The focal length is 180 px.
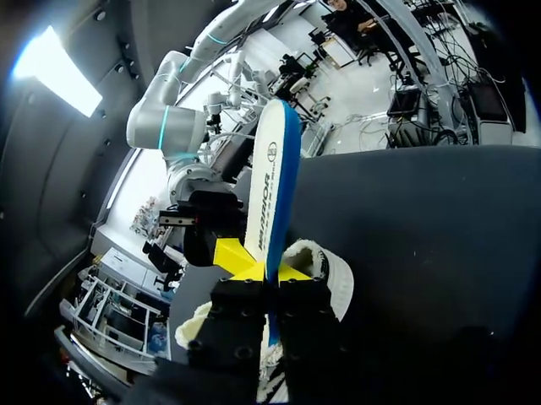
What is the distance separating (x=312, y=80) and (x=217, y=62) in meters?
2.694

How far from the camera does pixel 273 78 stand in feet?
15.069

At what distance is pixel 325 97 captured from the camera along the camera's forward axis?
2.536 meters

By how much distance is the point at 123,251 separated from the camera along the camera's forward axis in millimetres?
3131

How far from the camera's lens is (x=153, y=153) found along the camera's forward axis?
11.698 feet

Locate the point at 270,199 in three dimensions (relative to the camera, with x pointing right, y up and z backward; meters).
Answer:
(-0.001, 0.000, -0.096)

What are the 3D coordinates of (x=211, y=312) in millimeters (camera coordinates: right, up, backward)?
(-27, -51, -64)

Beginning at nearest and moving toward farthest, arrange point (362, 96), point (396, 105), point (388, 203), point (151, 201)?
point (388, 203) → point (396, 105) → point (362, 96) → point (151, 201)

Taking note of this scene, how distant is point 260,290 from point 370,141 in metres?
1.583

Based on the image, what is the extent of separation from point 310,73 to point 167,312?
6.574 meters

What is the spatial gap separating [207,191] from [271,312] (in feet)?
0.530

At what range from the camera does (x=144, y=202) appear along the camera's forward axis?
3555mm

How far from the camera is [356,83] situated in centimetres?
205.0

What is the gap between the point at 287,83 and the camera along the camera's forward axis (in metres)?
2.289

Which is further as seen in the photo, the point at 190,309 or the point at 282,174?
the point at 190,309

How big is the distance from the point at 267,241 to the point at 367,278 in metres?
0.108

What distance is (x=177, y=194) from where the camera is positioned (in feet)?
0.829

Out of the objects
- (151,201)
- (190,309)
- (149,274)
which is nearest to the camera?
(190,309)

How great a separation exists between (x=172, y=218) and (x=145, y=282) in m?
4.173

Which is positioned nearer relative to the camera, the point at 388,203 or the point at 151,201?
the point at 388,203

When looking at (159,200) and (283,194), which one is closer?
(283,194)

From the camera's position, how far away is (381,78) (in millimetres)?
1598

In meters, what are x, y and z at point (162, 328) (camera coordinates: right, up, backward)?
(-1.875, -2.231, -2.007)
